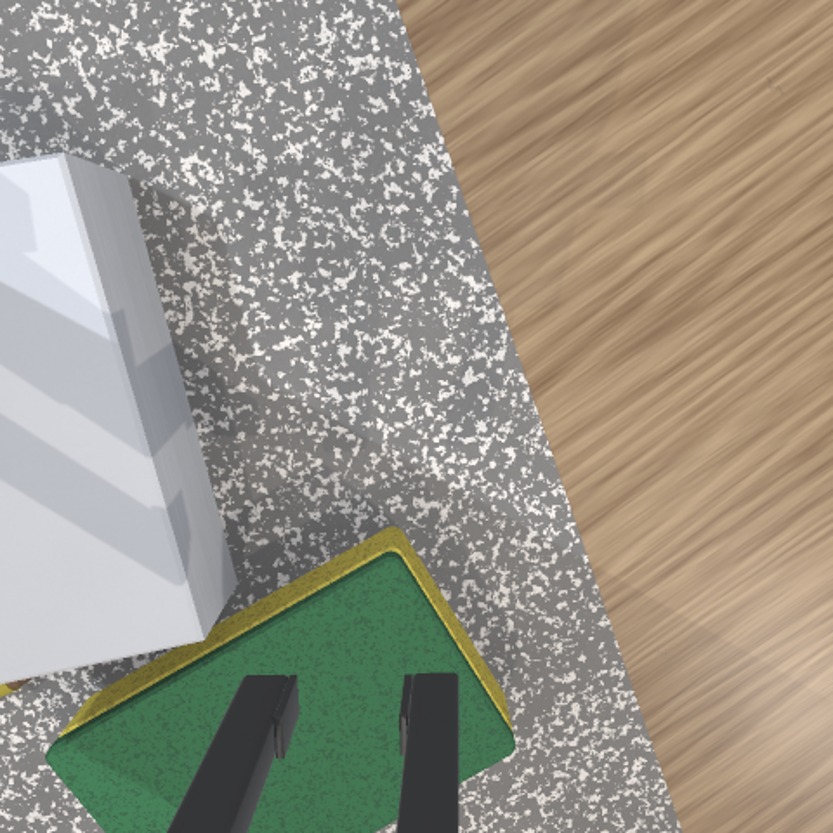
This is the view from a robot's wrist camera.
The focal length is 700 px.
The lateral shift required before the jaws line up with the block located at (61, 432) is 0.068m to the left.
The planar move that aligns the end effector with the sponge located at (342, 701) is 0.009m to the left and 0.028m down.
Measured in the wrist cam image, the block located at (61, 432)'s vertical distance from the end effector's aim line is 0.052m up.
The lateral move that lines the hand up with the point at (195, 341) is 0.050m to the left.
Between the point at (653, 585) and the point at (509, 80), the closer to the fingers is the point at (653, 585).
